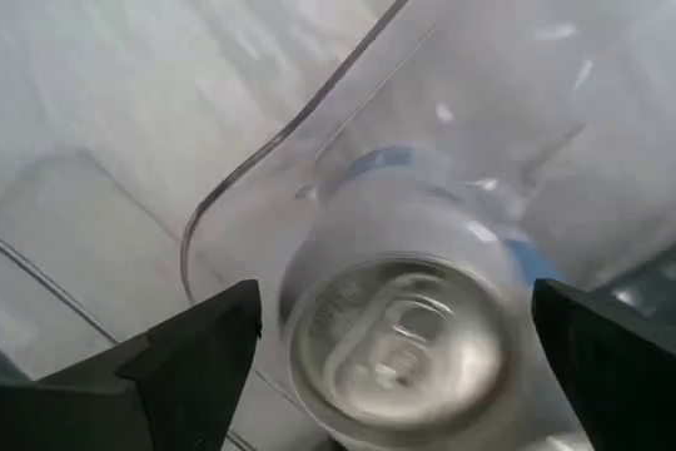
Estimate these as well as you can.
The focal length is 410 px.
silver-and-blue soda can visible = Yes.
